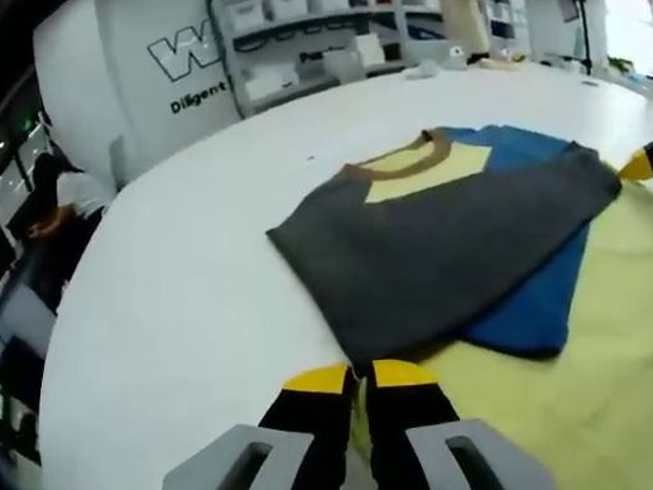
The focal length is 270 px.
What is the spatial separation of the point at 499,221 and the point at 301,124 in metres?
0.457

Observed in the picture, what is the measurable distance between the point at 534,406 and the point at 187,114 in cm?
260.8

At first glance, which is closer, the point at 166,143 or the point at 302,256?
the point at 302,256

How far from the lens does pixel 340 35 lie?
216.4 cm

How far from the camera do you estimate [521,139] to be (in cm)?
24.3

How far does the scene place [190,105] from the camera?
1.922m

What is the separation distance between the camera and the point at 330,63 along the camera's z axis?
1519mm

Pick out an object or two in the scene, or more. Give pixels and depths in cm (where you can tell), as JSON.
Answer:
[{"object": "garment", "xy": [450, 239], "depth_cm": 16.2}, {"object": "yellow template", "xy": [603, 352]}, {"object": "white table", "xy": [185, 302], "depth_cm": 19.6}]

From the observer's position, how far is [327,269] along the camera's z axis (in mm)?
175

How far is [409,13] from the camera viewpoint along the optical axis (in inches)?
82.54

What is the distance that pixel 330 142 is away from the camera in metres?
0.379

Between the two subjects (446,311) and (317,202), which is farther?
(317,202)

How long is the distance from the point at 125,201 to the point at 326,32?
2.598m

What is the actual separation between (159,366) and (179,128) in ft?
8.020

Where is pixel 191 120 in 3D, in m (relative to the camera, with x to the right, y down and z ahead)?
(-1.234, -1.084, 1.992)

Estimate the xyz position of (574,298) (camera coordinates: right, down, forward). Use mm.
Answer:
(140, 33, 102)

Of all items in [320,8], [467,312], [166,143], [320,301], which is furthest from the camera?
[166,143]

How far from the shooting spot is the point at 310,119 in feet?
1.737
